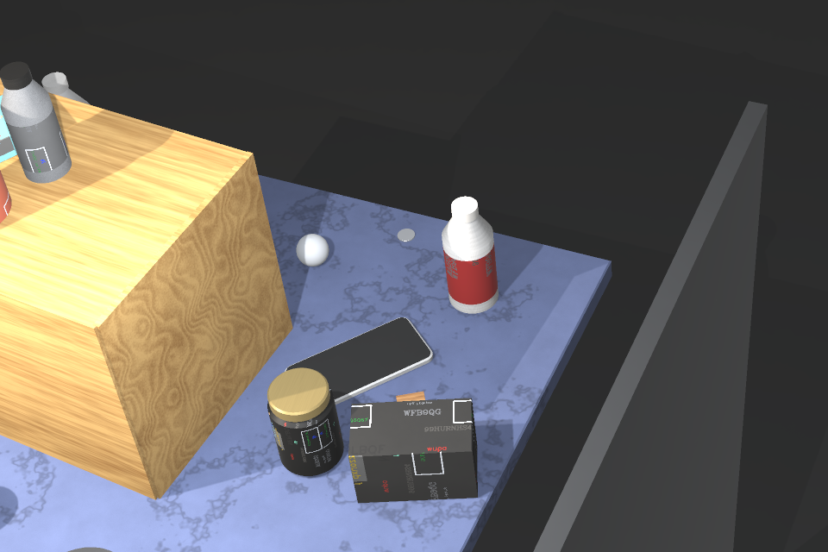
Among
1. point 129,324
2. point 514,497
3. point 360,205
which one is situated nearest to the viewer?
point 129,324

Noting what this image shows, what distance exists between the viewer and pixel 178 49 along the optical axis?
343.5 centimetres

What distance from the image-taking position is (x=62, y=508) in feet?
5.515

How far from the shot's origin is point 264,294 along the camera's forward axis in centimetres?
175.1

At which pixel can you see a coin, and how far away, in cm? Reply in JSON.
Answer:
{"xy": [405, 235], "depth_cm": 192.6}

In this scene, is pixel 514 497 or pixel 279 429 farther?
pixel 514 497

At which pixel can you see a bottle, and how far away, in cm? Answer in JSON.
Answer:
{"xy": [469, 258], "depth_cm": 175.9}

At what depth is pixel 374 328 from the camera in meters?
1.813

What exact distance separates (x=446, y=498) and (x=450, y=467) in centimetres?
5.5

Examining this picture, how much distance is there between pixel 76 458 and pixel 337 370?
0.999 ft

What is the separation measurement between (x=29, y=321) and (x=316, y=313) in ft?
1.334

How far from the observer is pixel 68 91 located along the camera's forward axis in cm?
193.3

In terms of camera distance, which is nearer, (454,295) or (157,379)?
(157,379)

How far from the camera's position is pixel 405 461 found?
1.593m

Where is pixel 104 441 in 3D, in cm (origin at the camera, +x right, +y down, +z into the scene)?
(-32.5, 17.4, 164.0)

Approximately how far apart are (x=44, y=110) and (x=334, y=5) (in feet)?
6.444

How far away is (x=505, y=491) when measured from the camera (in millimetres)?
2501

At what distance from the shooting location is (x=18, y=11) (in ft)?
11.820

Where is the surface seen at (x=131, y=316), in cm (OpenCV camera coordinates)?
(-27.7, 4.0, 152.9)
